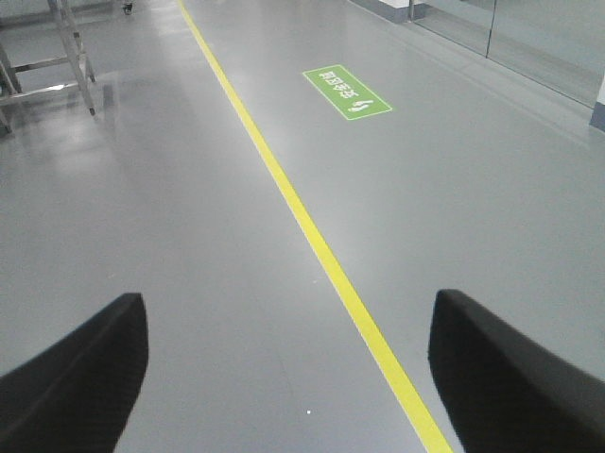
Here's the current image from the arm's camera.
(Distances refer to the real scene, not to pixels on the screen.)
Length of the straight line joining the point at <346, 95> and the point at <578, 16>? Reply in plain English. My estimate is 1.17 metres.
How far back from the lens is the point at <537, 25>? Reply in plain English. That's 2.50 metres.
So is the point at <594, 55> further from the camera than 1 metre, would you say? yep
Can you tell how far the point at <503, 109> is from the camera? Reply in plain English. Roughly 2.35 metres.
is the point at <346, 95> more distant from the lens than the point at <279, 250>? yep
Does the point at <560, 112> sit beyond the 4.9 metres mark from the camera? nope
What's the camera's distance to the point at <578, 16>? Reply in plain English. It's roughly 2.28 metres from the lens.
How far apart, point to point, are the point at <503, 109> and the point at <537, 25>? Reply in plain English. ~0.57 metres
